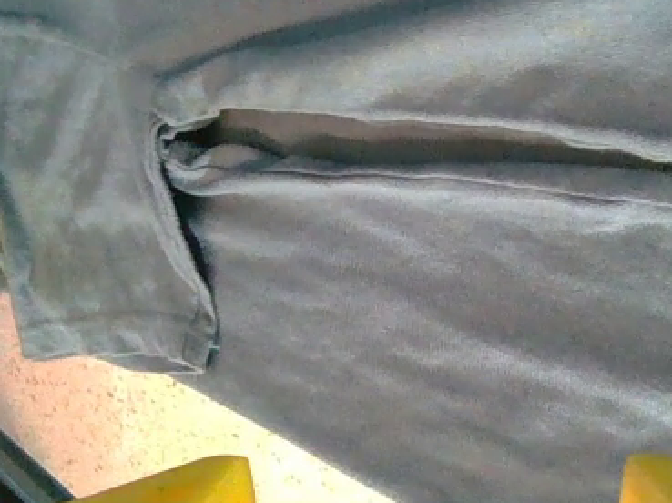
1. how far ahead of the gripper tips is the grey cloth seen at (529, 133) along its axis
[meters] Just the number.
0.122
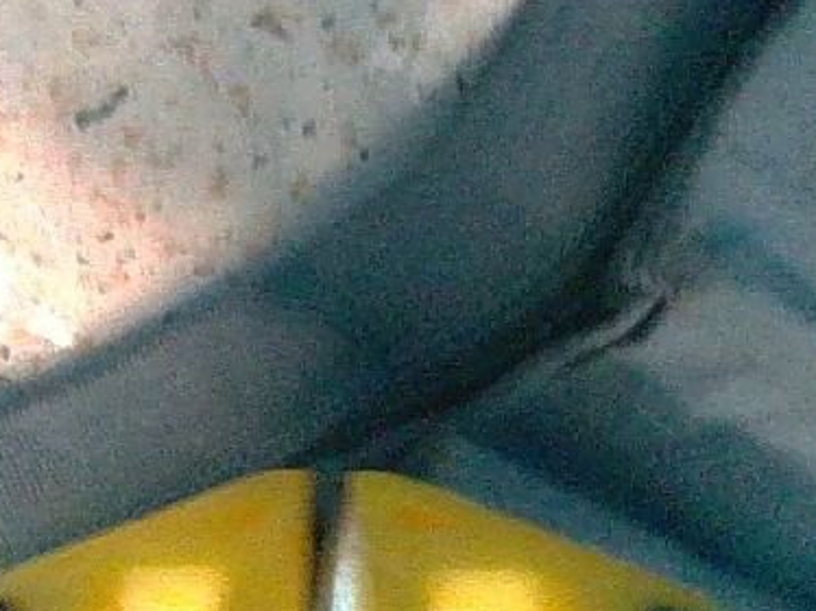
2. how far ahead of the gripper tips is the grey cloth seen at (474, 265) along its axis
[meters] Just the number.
0.032
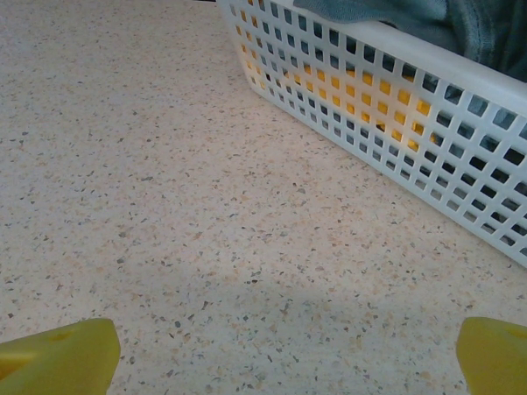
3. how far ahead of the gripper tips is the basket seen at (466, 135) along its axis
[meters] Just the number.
0.080
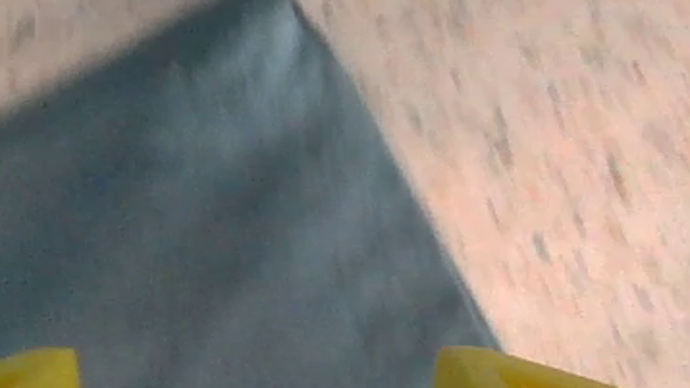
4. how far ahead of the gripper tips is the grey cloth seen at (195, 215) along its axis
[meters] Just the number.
0.062
